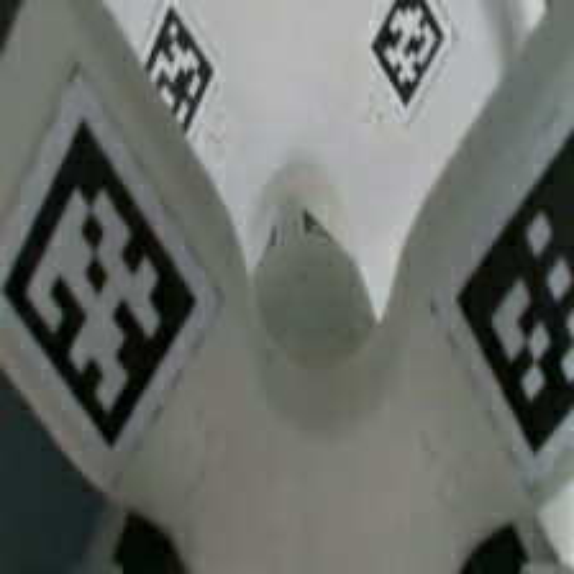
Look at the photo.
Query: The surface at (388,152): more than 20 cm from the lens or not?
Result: No.
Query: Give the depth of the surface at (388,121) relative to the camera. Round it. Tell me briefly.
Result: The z-distance from the camera to the surface at (388,121) is 16 cm.
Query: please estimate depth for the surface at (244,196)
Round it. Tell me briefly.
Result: The surface at (244,196) lies at roughly 17 cm from the camera.
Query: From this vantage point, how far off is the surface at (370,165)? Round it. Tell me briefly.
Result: The surface at (370,165) lies at roughly 16 cm from the camera.
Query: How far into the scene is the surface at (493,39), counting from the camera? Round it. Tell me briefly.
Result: The camera sees the surface at (493,39) at a depth of 15 cm.
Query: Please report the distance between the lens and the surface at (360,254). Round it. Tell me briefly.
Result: From the lens, the surface at (360,254) is about 17 cm away.
